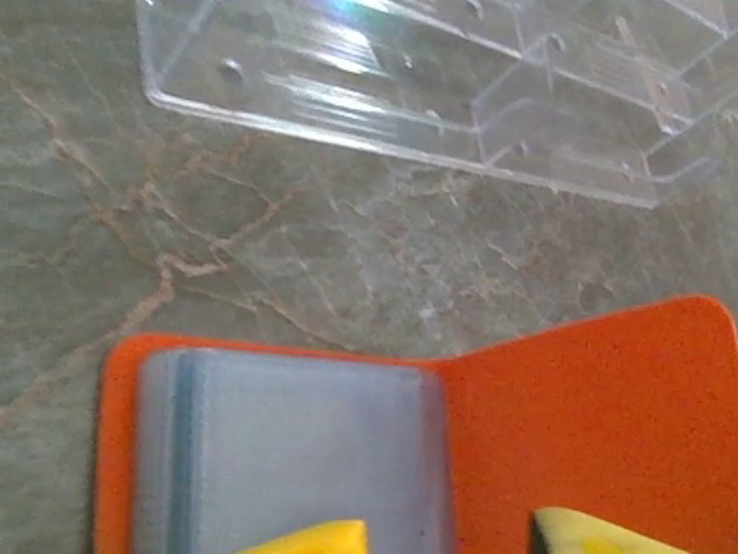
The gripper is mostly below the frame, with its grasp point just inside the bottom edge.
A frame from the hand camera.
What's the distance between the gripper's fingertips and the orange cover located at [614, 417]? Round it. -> 4 cm
